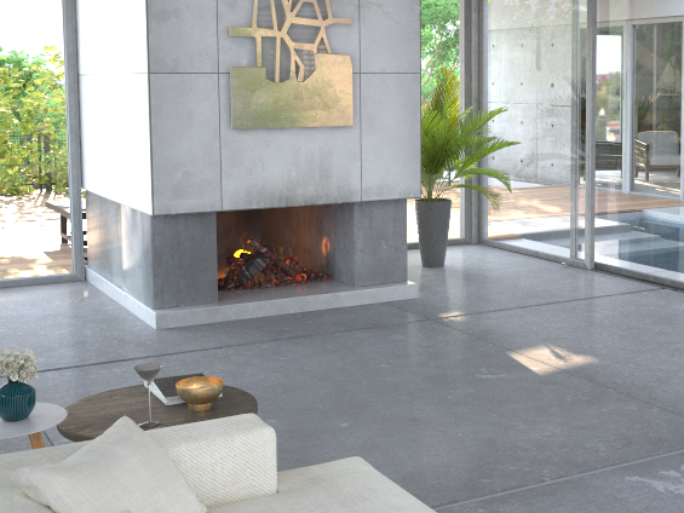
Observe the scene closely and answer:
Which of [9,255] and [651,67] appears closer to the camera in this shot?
[651,67]

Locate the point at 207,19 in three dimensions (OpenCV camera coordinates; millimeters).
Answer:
(-899, -1588, 7226)

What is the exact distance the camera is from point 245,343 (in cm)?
695

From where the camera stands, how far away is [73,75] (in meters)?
8.98

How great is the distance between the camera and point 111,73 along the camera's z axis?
7981 mm

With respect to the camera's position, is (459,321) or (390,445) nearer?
(390,445)

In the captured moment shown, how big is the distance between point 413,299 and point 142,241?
2044 millimetres

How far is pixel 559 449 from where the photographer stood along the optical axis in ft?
15.8

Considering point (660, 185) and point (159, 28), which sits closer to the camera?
point (159, 28)

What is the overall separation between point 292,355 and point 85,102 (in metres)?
3.39

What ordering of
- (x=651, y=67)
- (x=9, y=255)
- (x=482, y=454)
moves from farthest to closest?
(x=9, y=255)
(x=651, y=67)
(x=482, y=454)

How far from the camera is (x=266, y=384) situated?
6012 mm

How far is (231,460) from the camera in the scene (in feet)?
11.8

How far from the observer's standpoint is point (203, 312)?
7.51 m

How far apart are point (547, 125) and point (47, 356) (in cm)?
497

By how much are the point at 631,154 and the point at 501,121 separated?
1842 mm

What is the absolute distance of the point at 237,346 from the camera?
6.87m

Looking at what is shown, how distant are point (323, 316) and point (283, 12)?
7.03 ft

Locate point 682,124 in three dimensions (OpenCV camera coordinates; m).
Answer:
(2.66, -1.03, 8.16)

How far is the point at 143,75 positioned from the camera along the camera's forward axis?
7.22 metres

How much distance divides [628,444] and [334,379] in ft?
5.95

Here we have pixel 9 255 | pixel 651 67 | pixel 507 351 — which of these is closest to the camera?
pixel 507 351

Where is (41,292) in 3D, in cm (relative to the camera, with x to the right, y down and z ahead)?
(-236, 27, 878)
